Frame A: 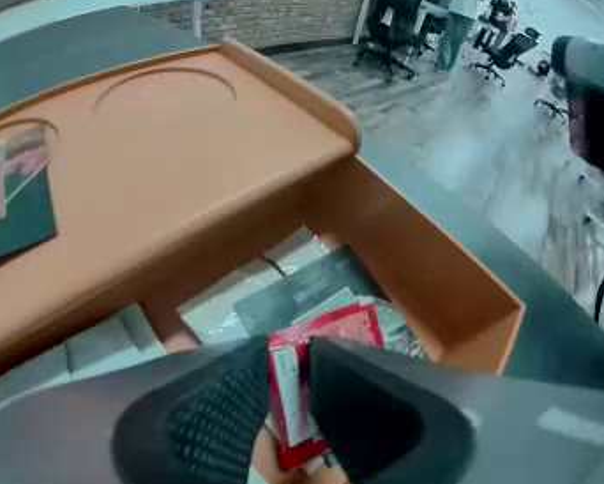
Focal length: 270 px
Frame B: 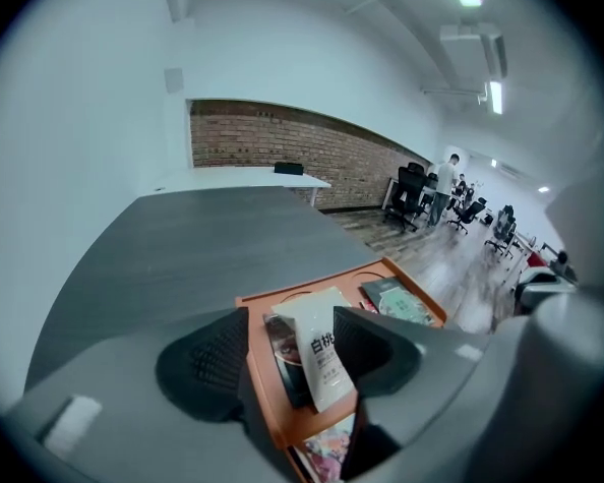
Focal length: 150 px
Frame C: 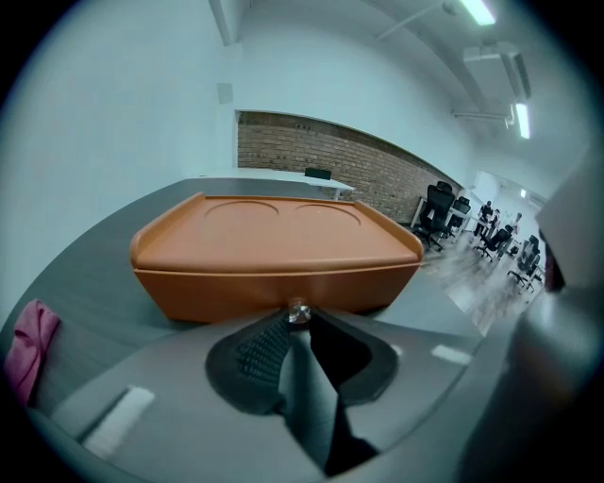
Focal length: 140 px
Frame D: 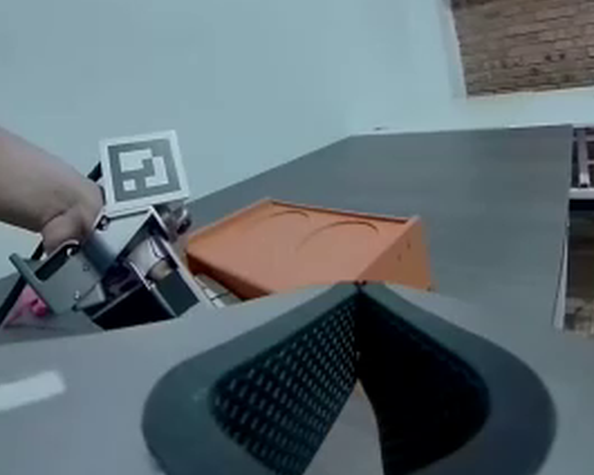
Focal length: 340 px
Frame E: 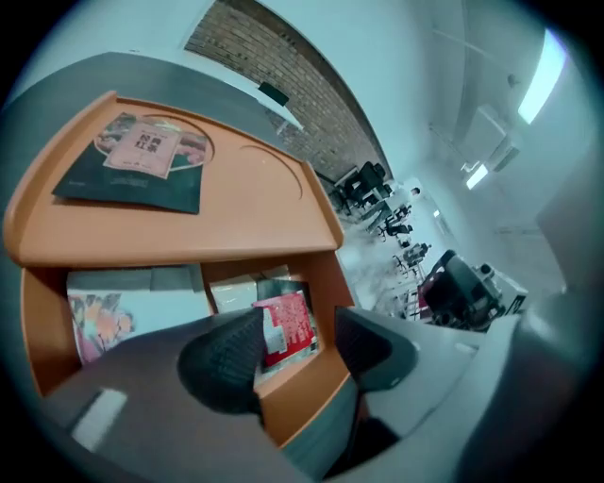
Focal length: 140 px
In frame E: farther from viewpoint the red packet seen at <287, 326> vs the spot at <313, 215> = the spot at <313, 215>
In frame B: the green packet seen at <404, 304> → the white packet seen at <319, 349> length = 13.9 cm
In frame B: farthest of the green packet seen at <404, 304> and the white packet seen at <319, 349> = the green packet
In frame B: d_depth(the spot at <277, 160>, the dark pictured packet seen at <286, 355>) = 152.3 cm
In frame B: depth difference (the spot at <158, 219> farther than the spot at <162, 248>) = 9.4 cm
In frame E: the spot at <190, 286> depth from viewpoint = 8.8 cm
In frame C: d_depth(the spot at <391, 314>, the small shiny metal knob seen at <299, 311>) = 3.3 cm
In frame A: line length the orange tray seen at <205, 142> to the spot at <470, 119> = 278.5 cm
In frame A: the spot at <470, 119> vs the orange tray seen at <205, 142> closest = the orange tray seen at <205, 142>
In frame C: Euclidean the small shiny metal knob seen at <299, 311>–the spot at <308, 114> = 187.0 cm
